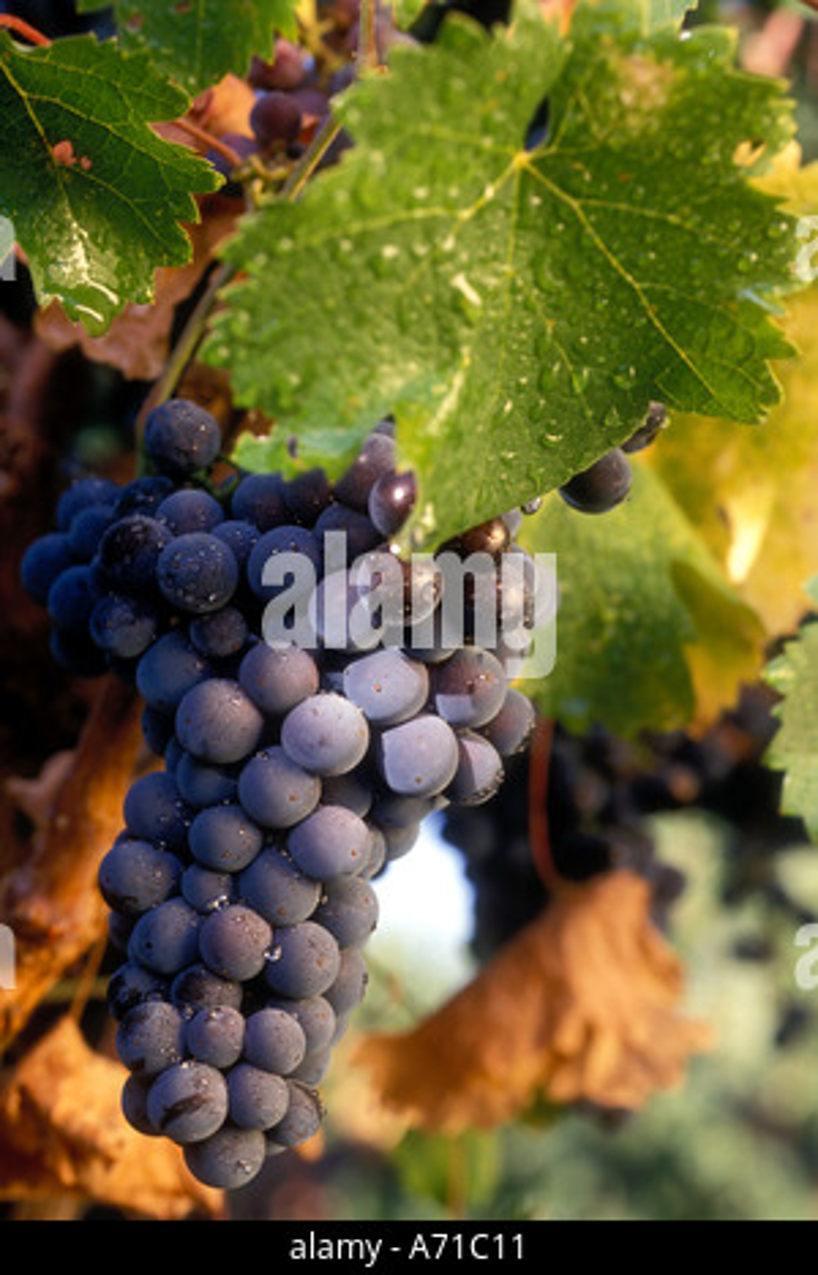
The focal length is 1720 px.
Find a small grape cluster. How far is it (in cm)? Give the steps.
Pixel: (257, 772)
Edges: (241, 1186), (268, 478)
Size in pixels = √((268 − 241)² + (1186 − 478)²) = 709 px
True size ≈ 12.6 cm
Distance from the camera = focal length × true size / size in pixels = 1720 × 12.6 / 709 = 30.6 cm
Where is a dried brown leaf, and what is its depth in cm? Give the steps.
Pixel: (549, 1020)
Edges: (385, 1104), (674, 957)
Size in pixels = √((674 − 385)² + (1104 − 957)²) = 324 px
True size ≈ 9.5 cm
Distance from the camera = focal length × true size / size in pixels = 1720 × 9.5 / 324 = 50.4 cm
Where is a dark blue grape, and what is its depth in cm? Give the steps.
Pixel: (219, 723)
Edges: (186, 696), (252, 753)
Size in pixels = √((252 − 186)² + (753 − 696)²) = 87 px
True size ≈ 1.5 cm
Distance from the camera = focal length × true size / size in pixels = 1720 × 1.5 / 87 = 29.7 cm
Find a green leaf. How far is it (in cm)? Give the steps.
Pixel: (639, 617)
Edges: (606, 516), (677, 726)
Size in pixels = √((677 − 606)² + (726 − 516)²) = 222 px
True size ≈ 5.5 cm
Distance from the camera = focal length × true size / size in pixels = 1720 × 5.5 / 222 = 42.6 cm
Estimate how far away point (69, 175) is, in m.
0.318
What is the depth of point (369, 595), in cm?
29.6
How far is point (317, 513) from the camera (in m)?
0.314
